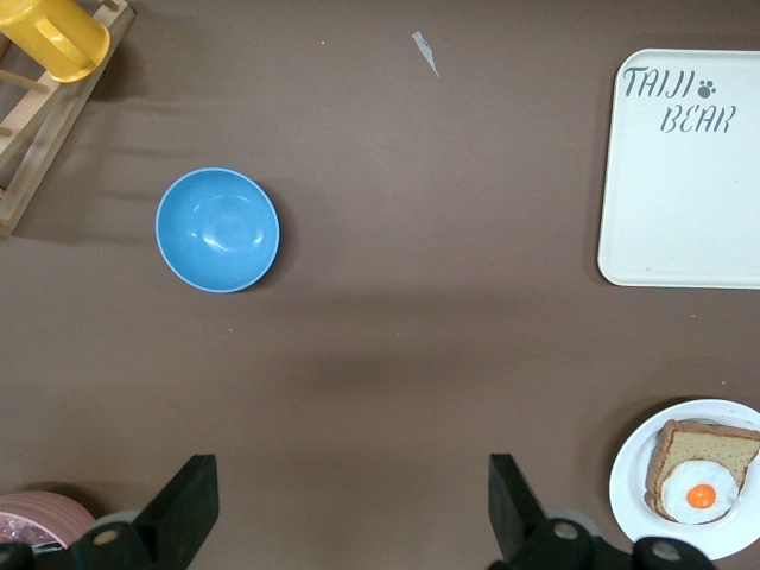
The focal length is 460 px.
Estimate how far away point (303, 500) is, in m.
0.606
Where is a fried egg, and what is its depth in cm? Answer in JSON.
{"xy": [701, 489], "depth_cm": 55.8}
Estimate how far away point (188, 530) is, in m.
0.128
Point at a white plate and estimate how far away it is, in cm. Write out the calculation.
Pixel: (682, 196)
Endpoints: (679, 50), (679, 285)
Size in pixels = 285 - 50 = 235 px
True size ~ 26.2 cm
Depth = focal length * true size / size in pixels = 460 * 26.2 / 235 = 51.3 cm
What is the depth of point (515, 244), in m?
0.541
